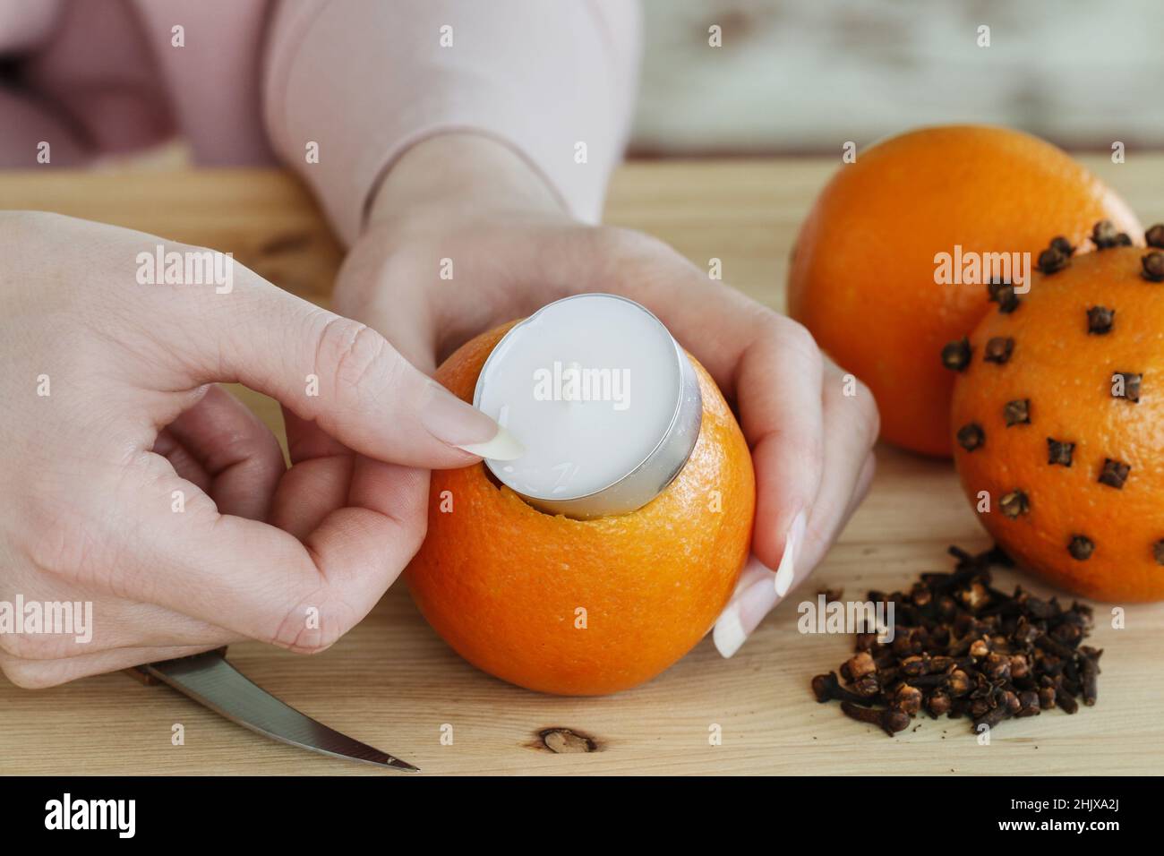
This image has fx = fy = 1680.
Operator: What's the grasp width for the white tea light candle at (x=592, y=404)?
Robot: 0.043 m
Operator: Length of the straight line joining the white tea light candle at (x=592, y=404) and the whole orange at (x=583, y=566)?
Robot: 0.032 m
Operator: Is the whole orange at (x=583, y=566)'s width bigger than 0.18 m? (Y/N)
Robot: N
Operator: Using depth, how far is the pile of dried cloves at (x=966, y=653) from the knife at (x=256, y=708)?
Robot: 0.158 m
Operator: What size is the pile of dried cloves at (x=966, y=653) along its longest edge?
Robot: 0.062 m
